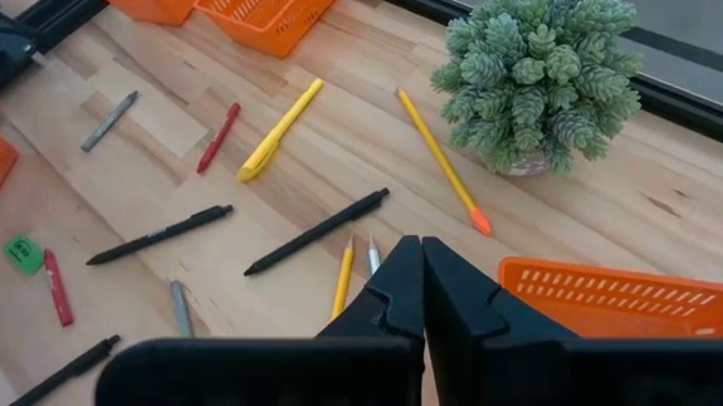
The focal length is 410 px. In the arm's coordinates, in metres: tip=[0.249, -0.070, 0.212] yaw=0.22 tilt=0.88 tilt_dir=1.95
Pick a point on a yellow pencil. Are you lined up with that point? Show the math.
Yellow pencil: pixel (479, 219)
Going straight down, the gripper lands at: (455, 351)
Gap right in the image ≈ 0.028 m
Gap up in the image ≈ 0.102 m
Image right, in the arm's axes = (cos(yaw), sin(yaw)) = (cos(0.22), sin(0.22)) = (0.976, 0.218)
Image up, in the arm's axes = (-sin(yaw), cos(yaw)) = (-0.218, 0.976)
Move = gap right × image right + gap up × image up = 0.028 × (0.976, 0.218) + 0.102 × (-0.218, 0.976) = (0.005, 0.106) m
New position = tip + move = (0.249, -0.070) + (0.005, 0.106) = (0.254, 0.036) m
Distance to move = √(0.005² + 0.106²) = 0.106 m
Lined up (within 0.02 m)? 0.106 ≥ 0.02, so no
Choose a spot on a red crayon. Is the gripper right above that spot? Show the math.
Red crayon: pixel (219, 137)
Going straight down, the gripper lands at: (455, 351)
Gap right in the image ≈ -0.227 m
Gap up in the image ≈ 0.211 m
Image right, in the arm's axes = (cos(yaw), sin(yaw)) = (cos(0.22), sin(0.22)) = (0.976, 0.218)
Image up, in the arm's axes = (-sin(yaw), cos(yaw)) = (-0.218, 0.976)
Move = gap right × image right + gap up × image up = -0.227 × (0.976, 0.218) + 0.211 × (-0.218, 0.976) = (-0.268, 0.156) m
New position = tip + move = (0.249, -0.070) + (-0.268, 0.156) = (-0.019, 0.086) m
Distance to move = √((-0.268)² + 0.156²) = 0.310 m
Lined up (within 0.02 m)? 0.310 ≥ 0.02, so no
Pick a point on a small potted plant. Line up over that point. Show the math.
Small potted plant: pixel (537, 72)
Going straight down, the gripper lands at: (455, 351)
Gap right in the image ≈ 0.066 m
Gap up in the image ≈ 0.145 m
Image right, in the arm's axes = (cos(yaw), sin(yaw)) = (cos(0.22), sin(0.22)) = (0.976, 0.218)
Image up, in the arm's axes = (-sin(yaw), cos(yaw)) = (-0.218, 0.976)
Move = gap right × image right + gap up × image up = 0.066 × (0.976, 0.218) + 0.145 × (-0.218, 0.976) = (0.033, 0.156) m
New position = tip + move = (0.249, -0.070) + (0.033, 0.156) = (0.282, 0.086) m
Distance to move = √(0.033² + 0.156²) = 0.159 m
Lined up before the move (within 0.02 m)? 0.159 ≥ 0.02, so no
